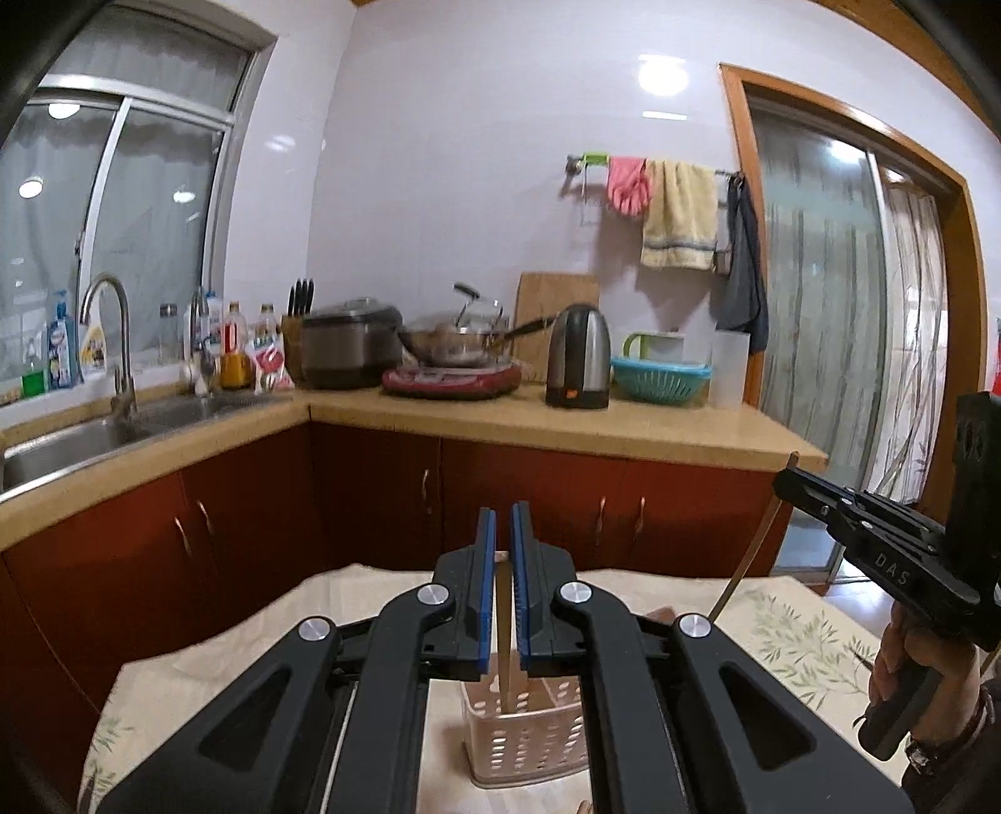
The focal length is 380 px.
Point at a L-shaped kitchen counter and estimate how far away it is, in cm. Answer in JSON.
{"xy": [563, 426], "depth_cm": 69.5}
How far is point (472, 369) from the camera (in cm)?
92.4
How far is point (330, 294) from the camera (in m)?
1.399
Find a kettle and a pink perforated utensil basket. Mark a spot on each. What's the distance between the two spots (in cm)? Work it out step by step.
Kettle: pixel (578, 357), depth ~ 79.0 cm
Pink perforated utensil basket: pixel (525, 738), depth ~ 20.1 cm
Offset across the image ~ 38.4 cm
Depth offset = 79.0 - 20.1 = 58.9 cm
Straight-line distance = sqrt(offset across the image**2 + depth offset**2) = sqrt(38.4**2 + 58.9**2) = 70.3 cm
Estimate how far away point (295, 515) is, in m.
0.804
